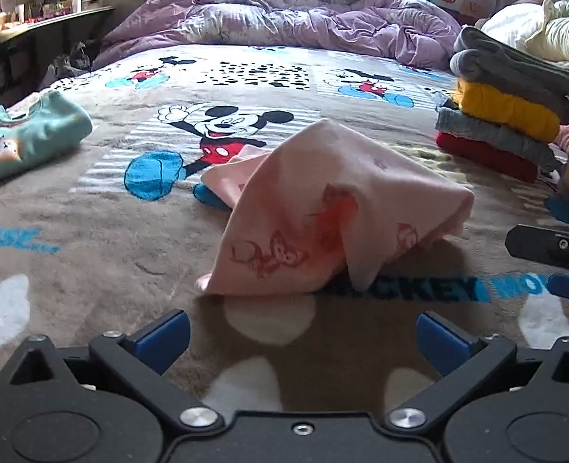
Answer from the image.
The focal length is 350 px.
**Can you tell how far the pink garment located at (340, 212) is from the camera (cm)? No need to be exact. Tell me briefly.**
Approximately 24 cm.

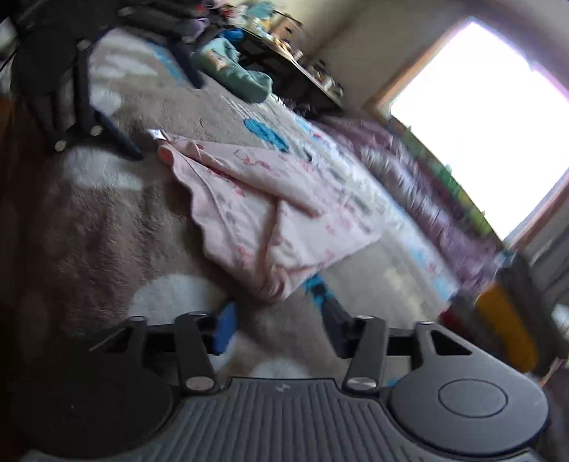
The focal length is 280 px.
**Can you tell how far the dark cluttered table located at (303, 75) is from the camera (cm)? No need to be exact. Tell me briefly.**
Approximately 152 cm.

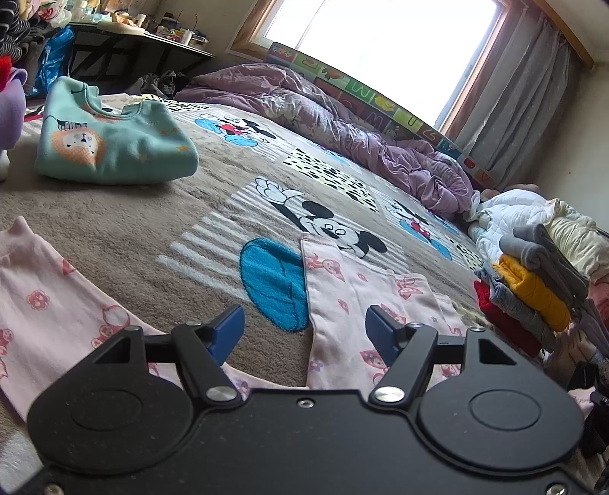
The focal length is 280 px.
**Can you tell how far the purple duvet located at (343, 126) is from the camera (cm)? No need to be exact. Tell me briefly.**
Approximately 135 cm.

